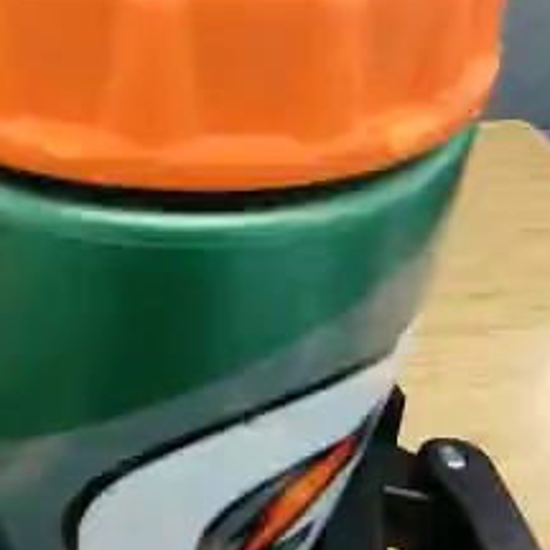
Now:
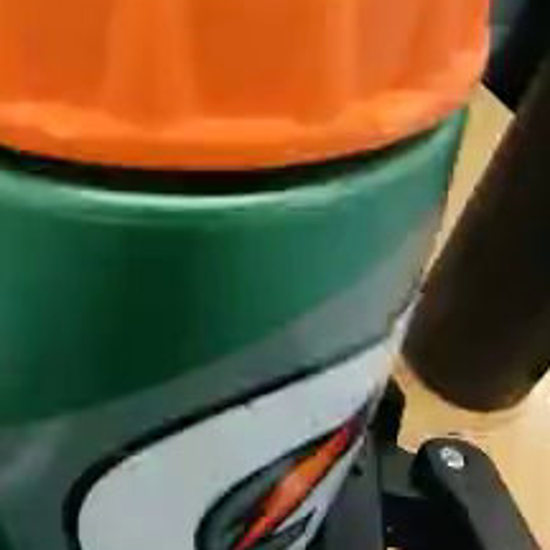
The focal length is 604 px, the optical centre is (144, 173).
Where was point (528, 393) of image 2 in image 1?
out of view
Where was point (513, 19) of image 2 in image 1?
out of view
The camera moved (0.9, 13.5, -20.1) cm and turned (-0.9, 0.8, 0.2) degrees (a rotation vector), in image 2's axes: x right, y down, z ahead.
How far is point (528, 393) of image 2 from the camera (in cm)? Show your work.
Match in image 1: out of view, so can't triangulate
Depth by eye ≈ 33.0 cm
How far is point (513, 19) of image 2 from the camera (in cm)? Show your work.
Match in image 1: out of view, so can't triangulate
Depth by eye ≈ 78.3 cm
